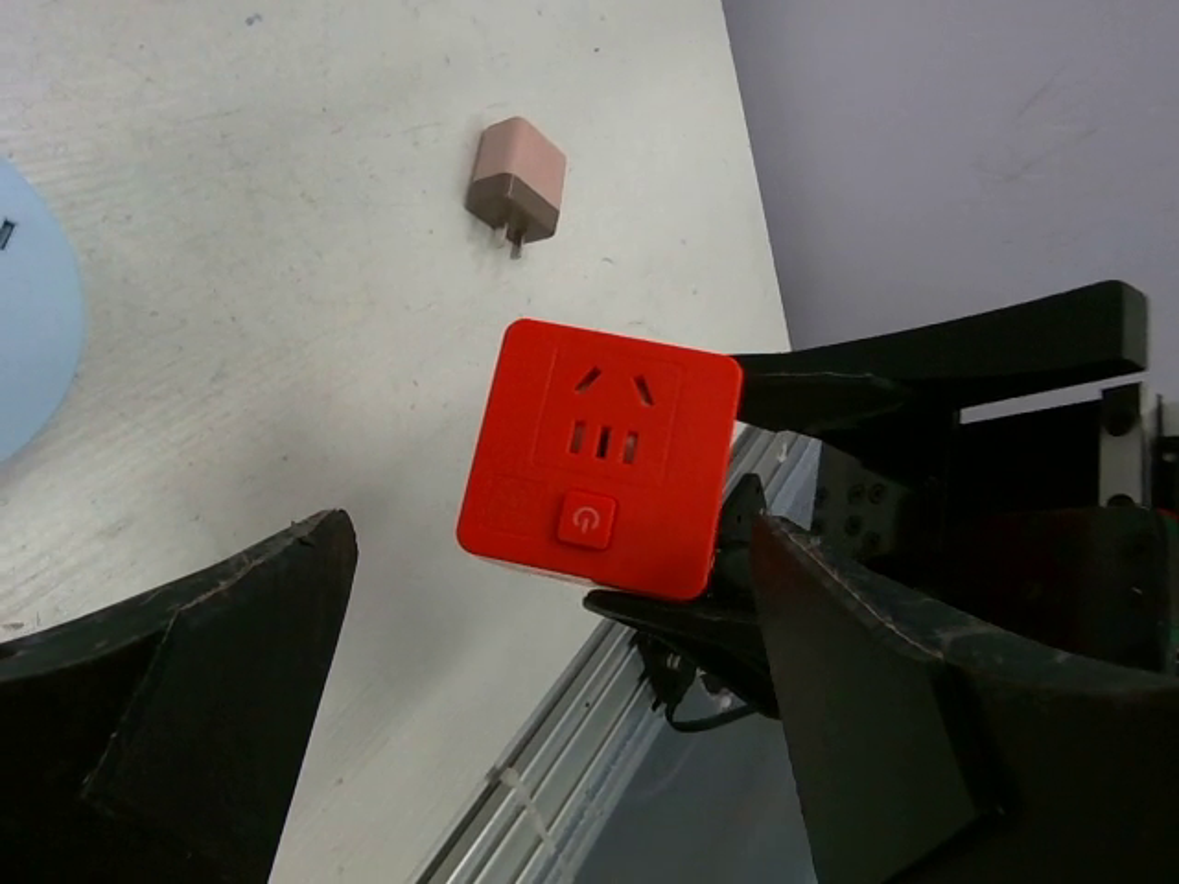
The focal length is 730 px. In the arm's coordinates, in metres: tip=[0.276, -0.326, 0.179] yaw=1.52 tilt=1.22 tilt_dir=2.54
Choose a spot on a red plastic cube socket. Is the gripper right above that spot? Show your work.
Red plastic cube socket: at (595, 483)
Where the gripper would land: (458, 525)
Error right in the picture ≈ 0.020 m
Error up in the picture ≈ 0.010 m
Picture right, in the arm's axes = (cos(yaw), sin(yaw)) = (cos(1.52), sin(1.52)) = (0.051, 0.999)
Picture up, in the arm's axes = (-sin(yaw), cos(yaw)) = (-0.999, 0.051)
Move = error right · picture right + error up · picture up = 0.020 · (0.051, 0.999) + 0.010 · (-0.999, 0.051) = (-0.009, 0.020) m
Goal = tip + move = (0.276, -0.326) + (-0.009, 0.020) = (0.267, -0.306) m
Length of the move = √((-0.009)² + 0.020²) = 0.022 m
Lined up (within 0.02 m)? 0.022 ≥ 0.02, so no
